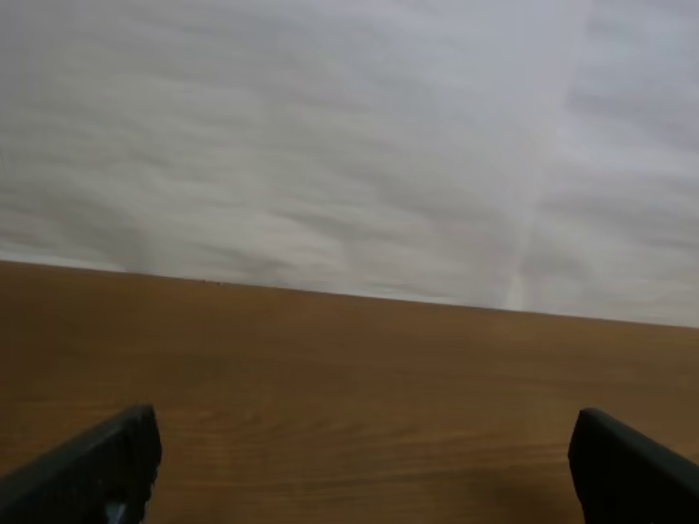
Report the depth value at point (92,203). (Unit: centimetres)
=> 62.3 cm
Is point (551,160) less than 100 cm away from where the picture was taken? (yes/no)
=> Yes
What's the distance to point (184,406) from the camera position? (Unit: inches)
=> 17.2 in
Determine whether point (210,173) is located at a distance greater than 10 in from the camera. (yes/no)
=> Yes
